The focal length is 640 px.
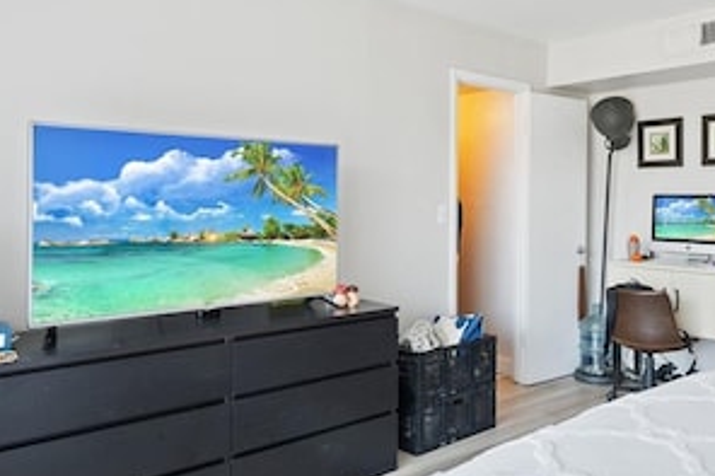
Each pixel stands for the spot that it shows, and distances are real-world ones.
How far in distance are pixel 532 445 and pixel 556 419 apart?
7.92 feet

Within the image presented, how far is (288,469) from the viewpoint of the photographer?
2.73 metres

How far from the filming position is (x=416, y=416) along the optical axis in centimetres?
324

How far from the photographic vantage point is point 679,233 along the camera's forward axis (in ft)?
13.8

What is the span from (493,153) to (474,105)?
44 cm

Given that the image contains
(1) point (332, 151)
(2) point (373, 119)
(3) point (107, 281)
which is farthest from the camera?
(2) point (373, 119)

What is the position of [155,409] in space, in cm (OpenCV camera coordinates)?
(-70, 61, 241)

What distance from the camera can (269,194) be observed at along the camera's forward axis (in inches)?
114

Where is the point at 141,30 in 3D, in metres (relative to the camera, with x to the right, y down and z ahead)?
(-0.92, -0.92, 2.93)

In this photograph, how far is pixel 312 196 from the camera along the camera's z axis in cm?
304

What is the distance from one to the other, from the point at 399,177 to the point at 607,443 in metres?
2.49

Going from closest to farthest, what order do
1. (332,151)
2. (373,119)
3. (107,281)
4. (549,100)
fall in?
1. (107,281)
2. (332,151)
3. (373,119)
4. (549,100)

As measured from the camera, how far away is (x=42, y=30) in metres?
2.71

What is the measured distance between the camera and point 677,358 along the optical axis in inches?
168

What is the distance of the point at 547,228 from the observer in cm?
437

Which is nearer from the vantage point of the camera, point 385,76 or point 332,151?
point 332,151

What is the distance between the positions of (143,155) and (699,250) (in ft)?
11.6

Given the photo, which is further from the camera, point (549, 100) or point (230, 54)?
point (549, 100)

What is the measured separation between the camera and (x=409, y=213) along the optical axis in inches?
151

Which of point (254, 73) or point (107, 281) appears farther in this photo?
point (254, 73)

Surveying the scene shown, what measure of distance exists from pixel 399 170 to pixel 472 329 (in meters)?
1.04

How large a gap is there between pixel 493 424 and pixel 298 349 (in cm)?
143

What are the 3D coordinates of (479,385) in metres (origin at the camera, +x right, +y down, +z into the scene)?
(0.70, 0.81, 3.47)
